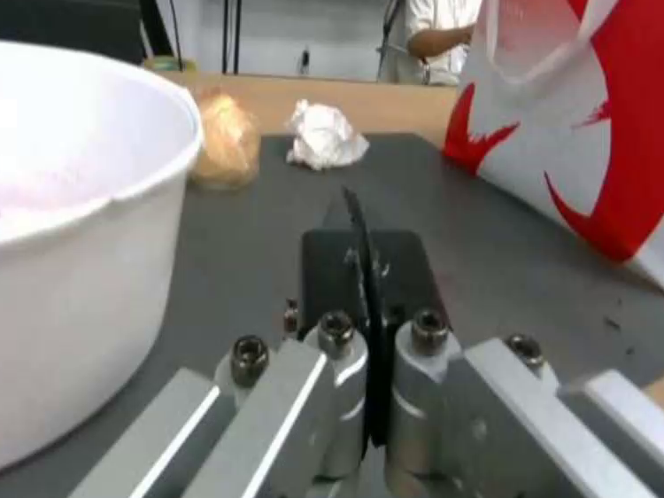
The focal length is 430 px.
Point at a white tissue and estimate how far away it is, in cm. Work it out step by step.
Pixel: (328, 141)
Edges: (290, 129), (366, 149)
Size in the image = √((366 − 290)² + (149 − 129)²) = 79 px
Real size ≈ 8.7 cm
Distance = focal length × real size ÷ size in the image = 430 × 8.7 ÷ 79 = 47.4 cm
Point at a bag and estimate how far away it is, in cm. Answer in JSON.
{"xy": [596, 110], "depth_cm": 38.2}
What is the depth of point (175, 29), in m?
2.667
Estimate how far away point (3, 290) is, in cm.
13.8
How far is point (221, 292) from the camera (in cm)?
28.7
